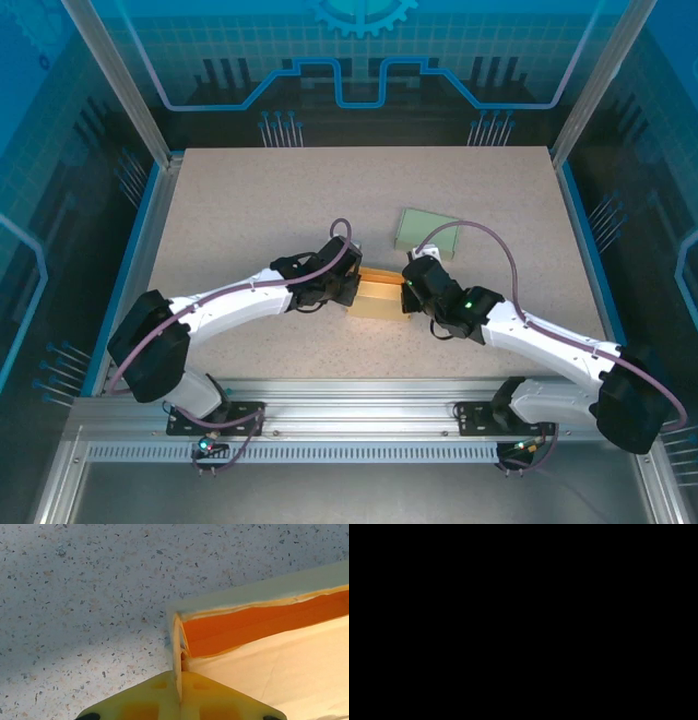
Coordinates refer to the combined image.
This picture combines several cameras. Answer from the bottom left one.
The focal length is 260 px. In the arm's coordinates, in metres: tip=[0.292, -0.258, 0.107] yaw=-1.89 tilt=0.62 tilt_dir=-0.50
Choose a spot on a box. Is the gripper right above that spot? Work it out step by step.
Box: pixel (298, 653)
Going straight down, the gripper lands at: (165, 656)
Offset right in the image ≈ 0.077 m
Offset up in the image ≈ 0.005 m
Image right, in the arm's axes = (cos(yaw), sin(yaw)) = (cos(-1.89), sin(-1.89)) = (-0.314, -0.949)
Image up, in the arm's axes = (-sin(yaw), cos(yaw)) = (0.949, -0.314)
Move = offset right × image right + offset up × image up = 0.077 × (-0.314, -0.949) + 0.005 × (0.949, -0.314) = (-0.019, -0.075) m
Target = tip + move = (0.292, -0.258) + (-0.019, -0.075) = (0.273, -0.333) m
Length of the move = √((-0.019)² + (-0.075)²) = 0.077 m
Lined up (within 0.02 m)? 0.077 ≥ 0.02, so no
